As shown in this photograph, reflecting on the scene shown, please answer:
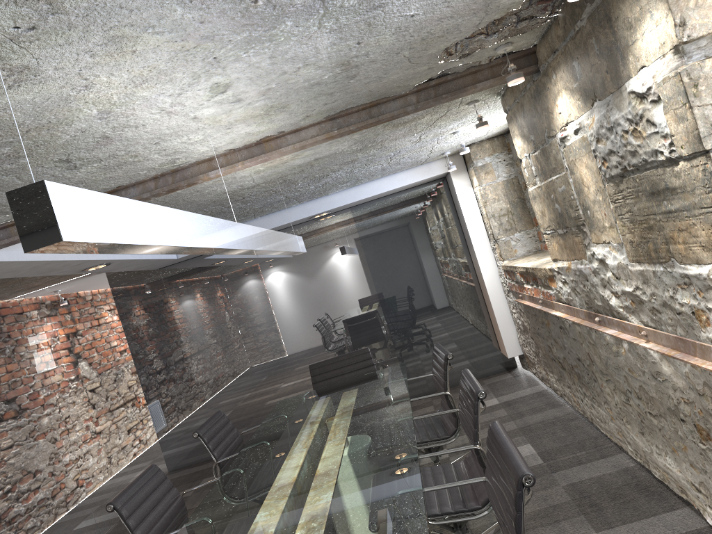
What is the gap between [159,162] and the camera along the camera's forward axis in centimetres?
279

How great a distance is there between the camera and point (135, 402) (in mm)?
6090

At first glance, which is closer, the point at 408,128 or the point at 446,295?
the point at 408,128

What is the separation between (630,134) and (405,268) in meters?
4.08

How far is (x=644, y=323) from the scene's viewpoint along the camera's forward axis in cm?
257

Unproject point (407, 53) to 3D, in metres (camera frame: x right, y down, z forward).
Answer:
(0.20, -0.82, 2.36)

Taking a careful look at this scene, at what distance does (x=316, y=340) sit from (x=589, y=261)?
364cm

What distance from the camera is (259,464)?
110 inches

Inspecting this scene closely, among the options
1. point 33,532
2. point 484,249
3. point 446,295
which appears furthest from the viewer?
point 446,295

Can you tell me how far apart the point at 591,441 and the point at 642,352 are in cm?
126

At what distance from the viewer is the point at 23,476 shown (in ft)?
13.8

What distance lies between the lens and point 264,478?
2549 millimetres

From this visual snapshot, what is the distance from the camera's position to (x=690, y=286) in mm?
2042

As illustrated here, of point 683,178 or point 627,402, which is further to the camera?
point 627,402

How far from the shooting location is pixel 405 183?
5.73 m

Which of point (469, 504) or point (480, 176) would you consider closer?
point (469, 504)

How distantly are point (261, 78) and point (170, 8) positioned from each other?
26.9 inches

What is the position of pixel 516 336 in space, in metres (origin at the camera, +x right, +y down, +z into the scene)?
(1.48, 0.65, 5.70)

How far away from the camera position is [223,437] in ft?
11.8

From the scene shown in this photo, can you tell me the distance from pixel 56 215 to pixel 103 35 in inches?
24.8

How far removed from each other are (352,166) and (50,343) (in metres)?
2.83

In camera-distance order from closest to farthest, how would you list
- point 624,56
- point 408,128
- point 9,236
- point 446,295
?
1. point 624,56
2. point 9,236
3. point 408,128
4. point 446,295

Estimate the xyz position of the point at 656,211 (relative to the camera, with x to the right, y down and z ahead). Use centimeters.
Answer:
(103, -19, 212)
